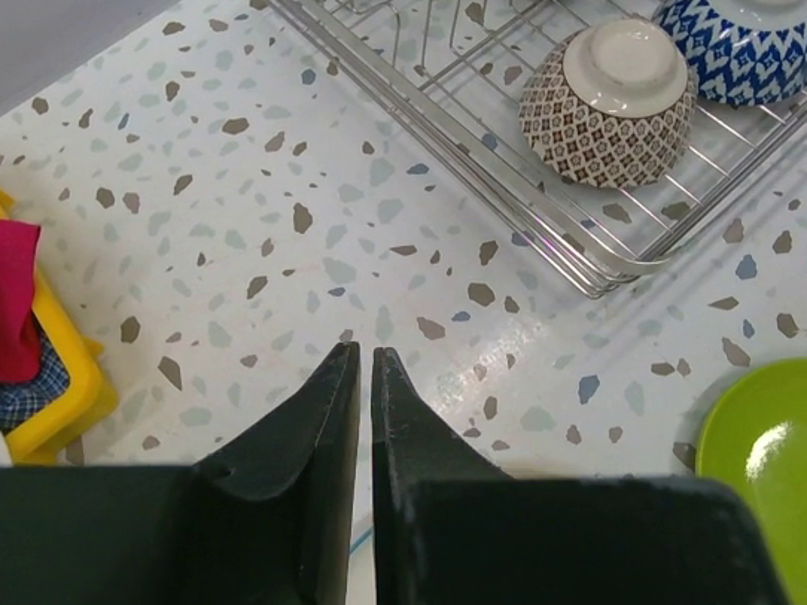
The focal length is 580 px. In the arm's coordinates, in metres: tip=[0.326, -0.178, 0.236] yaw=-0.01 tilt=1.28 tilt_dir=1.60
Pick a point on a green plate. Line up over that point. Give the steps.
Green plate: at (783, 435)
Going straight down, the gripper lands at: (423, 458)
Offset right in the image ≈ 0.210 m
Offset up in the image ≈ 0.009 m
Image right, in the arm's axes = (cos(yaw), sin(yaw)) = (cos(-0.01), sin(-0.01)) = (1.000, -0.010)
Image up, in the arm's axes = (-sin(yaw), cos(yaw)) = (0.010, 1.000)
Move = offset right * image right + offset up * image up = 0.210 * (1.000, -0.010) + 0.009 * (0.010, 1.000) = (0.210, 0.007) m
Goal = tip + move = (0.326, -0.178) + (0.210, 0.007) = (0.536, -0.171) m
Length of the move = sqrt(0.210^2 + 0.007^2) = 0.210 m
Lined up before moving (within 0.02 m)? 0.210 >= 0.02, so no
